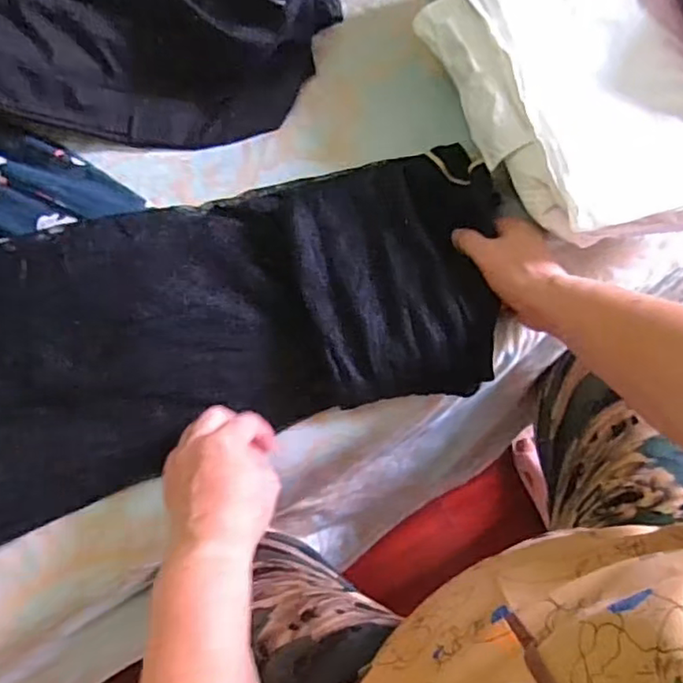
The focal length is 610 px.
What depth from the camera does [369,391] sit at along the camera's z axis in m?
0.51

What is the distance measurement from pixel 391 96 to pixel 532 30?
15.9cm

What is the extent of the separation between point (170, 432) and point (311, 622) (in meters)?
0.20

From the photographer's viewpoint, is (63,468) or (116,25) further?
(116,25)

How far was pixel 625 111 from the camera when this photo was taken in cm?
51.5

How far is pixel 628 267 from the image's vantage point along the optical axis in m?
0.59

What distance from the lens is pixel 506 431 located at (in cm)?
73.8

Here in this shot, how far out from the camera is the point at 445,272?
1.757 feet

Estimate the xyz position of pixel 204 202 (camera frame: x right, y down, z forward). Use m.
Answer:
(-0.128, -0.131, 0.609)

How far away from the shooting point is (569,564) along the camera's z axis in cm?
35.3

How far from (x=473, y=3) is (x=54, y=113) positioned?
1.332 ft

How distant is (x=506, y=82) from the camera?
0.52 m

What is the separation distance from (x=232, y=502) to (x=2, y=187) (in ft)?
1.31

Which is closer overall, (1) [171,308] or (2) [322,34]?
(1) [171,308]

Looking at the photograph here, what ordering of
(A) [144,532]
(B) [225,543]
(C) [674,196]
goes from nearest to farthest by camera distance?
1. (B) [225,543]
2. (C) [674,196]
3. (A) [144,532]

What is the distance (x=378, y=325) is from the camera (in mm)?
526

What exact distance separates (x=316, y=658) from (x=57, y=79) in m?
0.58

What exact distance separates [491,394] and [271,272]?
26.6 centimetres

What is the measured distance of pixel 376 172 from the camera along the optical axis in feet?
1.95

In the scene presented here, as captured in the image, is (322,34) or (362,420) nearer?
(362,420)

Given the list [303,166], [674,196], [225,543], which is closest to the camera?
[225,543]

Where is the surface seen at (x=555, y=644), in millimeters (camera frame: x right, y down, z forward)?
(95, 133, 256)

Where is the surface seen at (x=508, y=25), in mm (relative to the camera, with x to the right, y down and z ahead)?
(144, -267, 529)
